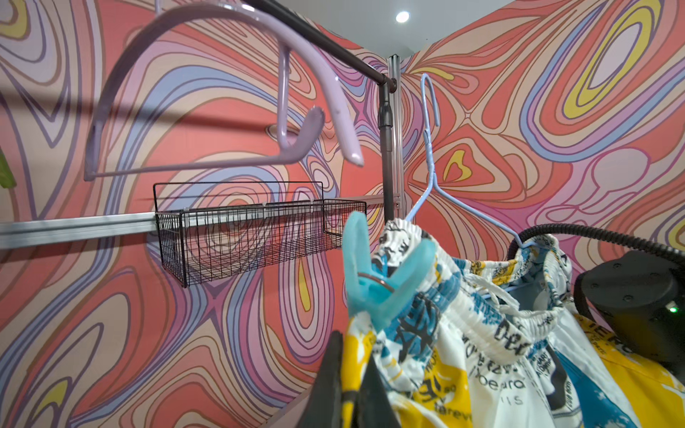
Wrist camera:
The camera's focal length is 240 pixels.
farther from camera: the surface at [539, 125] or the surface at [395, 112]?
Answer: The surface at [395, 112]
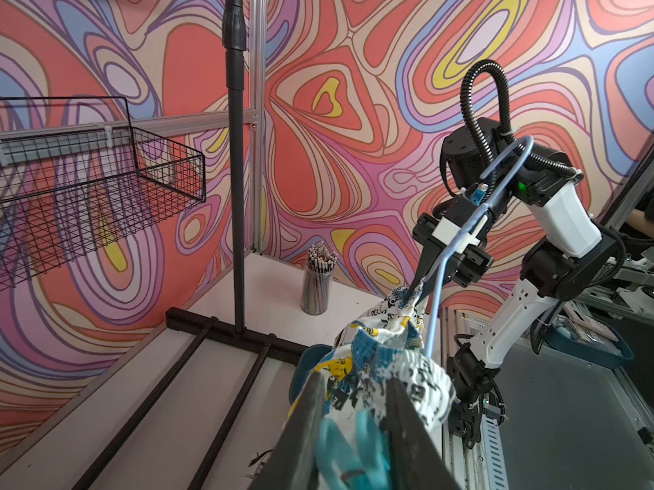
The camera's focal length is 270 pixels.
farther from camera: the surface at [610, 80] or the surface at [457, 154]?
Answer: The surface at [610, 80]
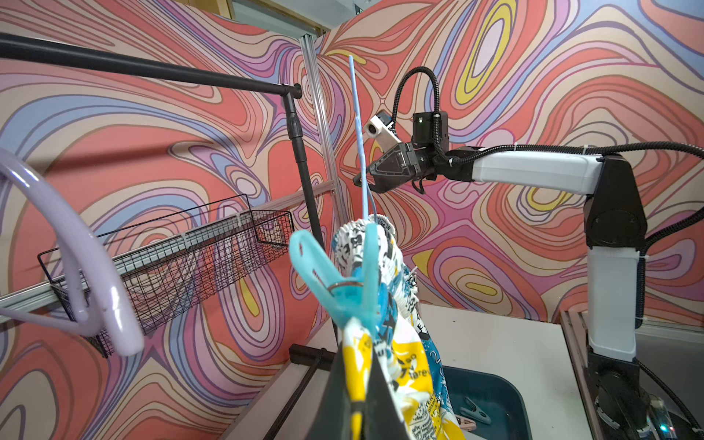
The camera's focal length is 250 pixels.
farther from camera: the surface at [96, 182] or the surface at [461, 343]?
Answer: The surface at [461, 343]
